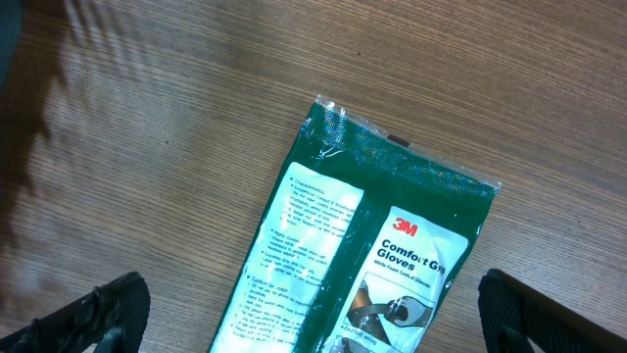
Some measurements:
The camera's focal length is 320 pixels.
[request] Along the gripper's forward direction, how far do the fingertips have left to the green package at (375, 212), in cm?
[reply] 10.7cm
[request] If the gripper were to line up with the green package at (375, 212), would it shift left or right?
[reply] right
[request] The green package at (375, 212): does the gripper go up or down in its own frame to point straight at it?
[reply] down
